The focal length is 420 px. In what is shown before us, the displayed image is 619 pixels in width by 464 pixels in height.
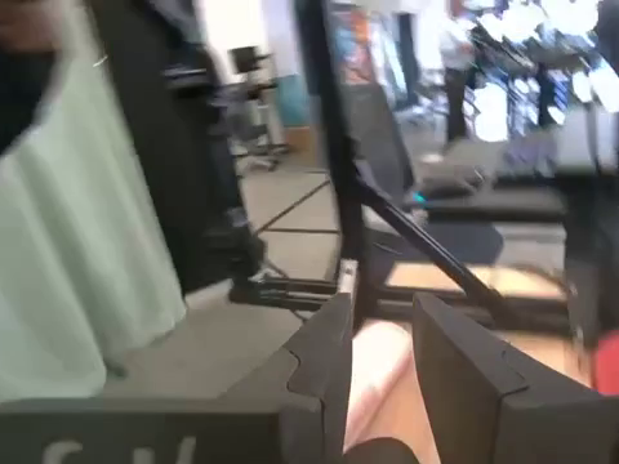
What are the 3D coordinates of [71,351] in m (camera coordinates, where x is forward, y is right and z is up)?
(1.871, -1.009, -0.511)

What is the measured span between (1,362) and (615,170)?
77.47 inches

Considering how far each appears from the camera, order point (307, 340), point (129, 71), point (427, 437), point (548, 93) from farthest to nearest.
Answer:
point (548, 93), point (129, 71), point (427, 437), point (307, 340)

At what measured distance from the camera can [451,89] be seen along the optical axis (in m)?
4.329

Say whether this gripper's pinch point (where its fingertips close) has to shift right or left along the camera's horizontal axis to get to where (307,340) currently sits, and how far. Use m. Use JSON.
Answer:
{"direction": "left", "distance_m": 0.021}

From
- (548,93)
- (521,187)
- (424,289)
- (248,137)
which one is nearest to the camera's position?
(424,289)

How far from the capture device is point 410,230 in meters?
0.587

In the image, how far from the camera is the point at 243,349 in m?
2.039

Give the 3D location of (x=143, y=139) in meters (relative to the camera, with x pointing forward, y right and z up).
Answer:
(2.252, -0.849, 0.477)

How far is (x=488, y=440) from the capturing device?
0.063 meters

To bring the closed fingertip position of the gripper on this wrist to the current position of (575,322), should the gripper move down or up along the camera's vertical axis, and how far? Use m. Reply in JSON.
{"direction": "down", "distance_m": 0.105}

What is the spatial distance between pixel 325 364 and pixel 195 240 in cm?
253.1

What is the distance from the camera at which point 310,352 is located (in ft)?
0.236

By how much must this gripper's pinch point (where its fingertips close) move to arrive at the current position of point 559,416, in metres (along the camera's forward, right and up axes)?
(-0.063, 0.008, -0.002)

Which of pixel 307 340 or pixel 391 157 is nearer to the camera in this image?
pixel 307 340

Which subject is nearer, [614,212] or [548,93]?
[614,212]

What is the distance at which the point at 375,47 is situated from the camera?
5.101 m

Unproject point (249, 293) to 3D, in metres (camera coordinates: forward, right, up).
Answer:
(0.807, -0.111, -0.116)

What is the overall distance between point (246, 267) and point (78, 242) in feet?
4.631

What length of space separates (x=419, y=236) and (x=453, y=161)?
0.645 m

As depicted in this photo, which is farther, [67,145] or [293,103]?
[293,103]

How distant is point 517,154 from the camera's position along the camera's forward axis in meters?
1.048

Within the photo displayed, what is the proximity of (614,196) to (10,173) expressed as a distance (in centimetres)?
196.5

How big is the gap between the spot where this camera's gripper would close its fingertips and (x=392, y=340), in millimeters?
489

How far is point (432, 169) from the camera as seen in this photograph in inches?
43.90

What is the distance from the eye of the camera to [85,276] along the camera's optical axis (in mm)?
1953

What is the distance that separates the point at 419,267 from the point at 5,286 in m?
1.623
